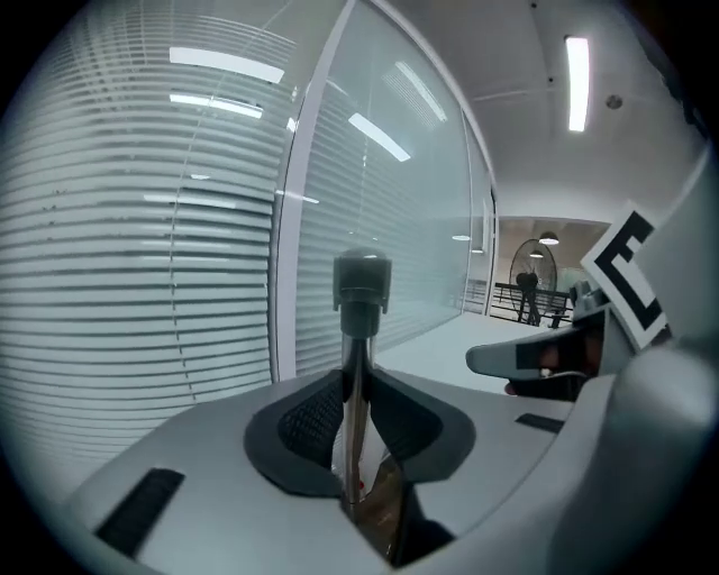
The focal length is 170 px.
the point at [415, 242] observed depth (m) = 0.509
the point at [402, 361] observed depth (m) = 0.406
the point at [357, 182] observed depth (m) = 0.339
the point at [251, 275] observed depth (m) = 0.237
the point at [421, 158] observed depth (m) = 0.494
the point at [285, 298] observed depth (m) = 0.248
